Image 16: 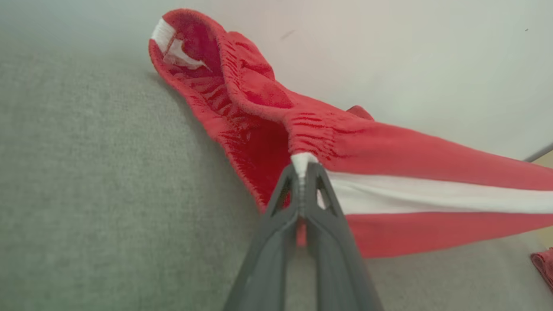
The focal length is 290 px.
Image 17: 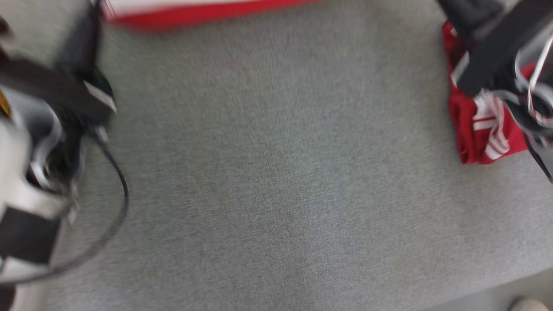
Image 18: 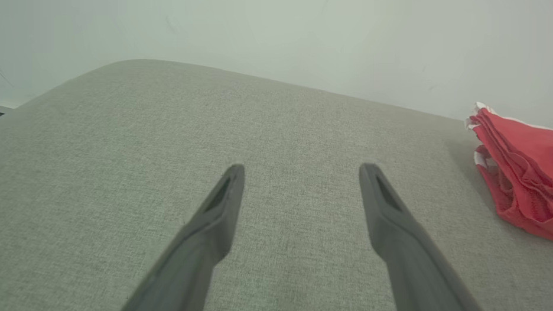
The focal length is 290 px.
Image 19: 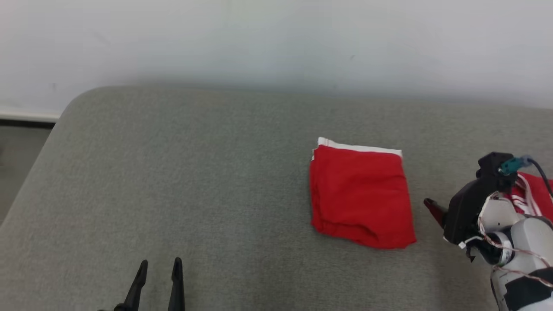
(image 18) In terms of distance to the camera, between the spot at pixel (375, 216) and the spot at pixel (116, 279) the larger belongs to the spot at pixel (116, 279).
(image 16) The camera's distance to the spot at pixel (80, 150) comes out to 11.9cm.
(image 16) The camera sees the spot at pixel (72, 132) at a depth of 12.3cm.
